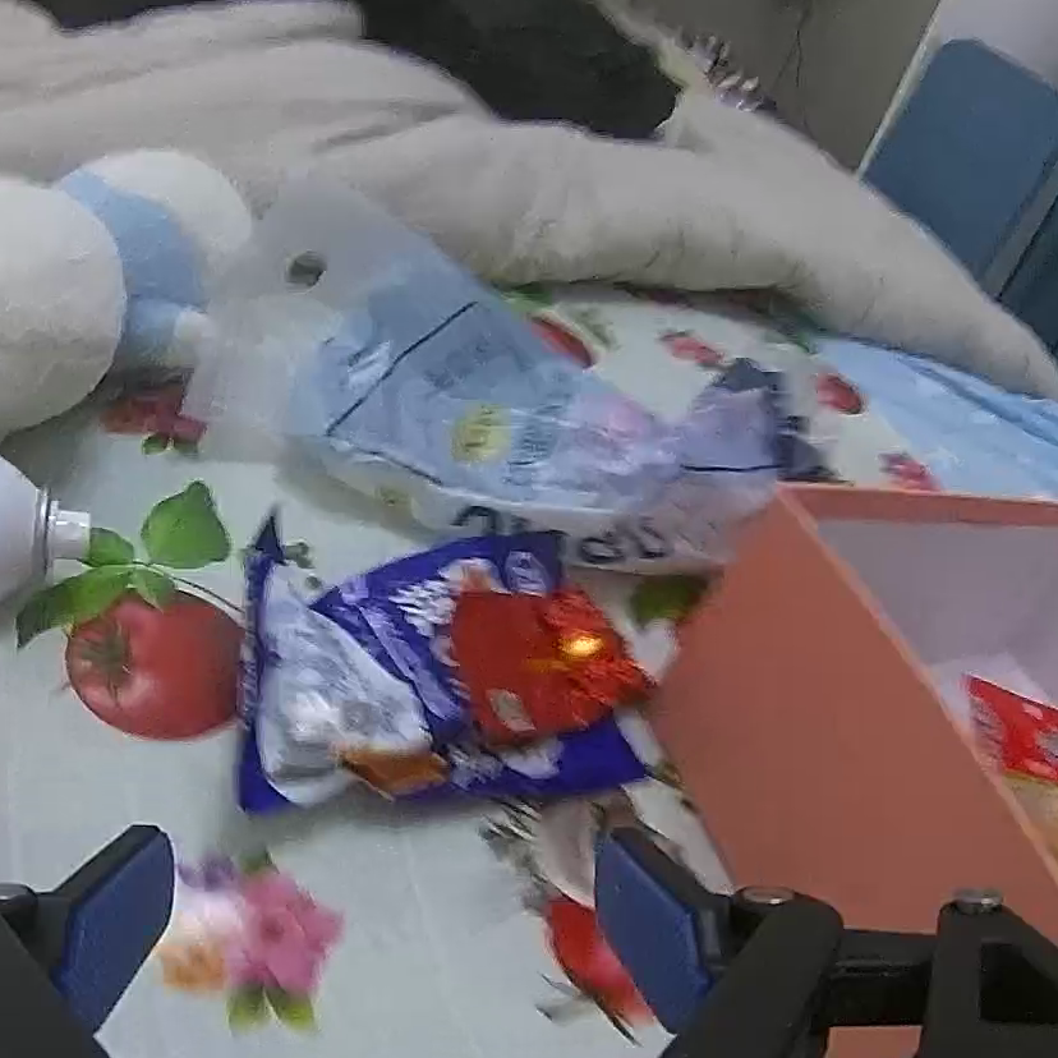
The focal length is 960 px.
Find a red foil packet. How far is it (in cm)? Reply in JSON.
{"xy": [548, 666], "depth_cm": 35.9}
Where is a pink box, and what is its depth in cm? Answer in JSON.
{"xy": [810, 712], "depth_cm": 29.6}
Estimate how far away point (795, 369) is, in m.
0.45
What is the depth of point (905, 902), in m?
0.26
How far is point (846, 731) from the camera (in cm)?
28.0
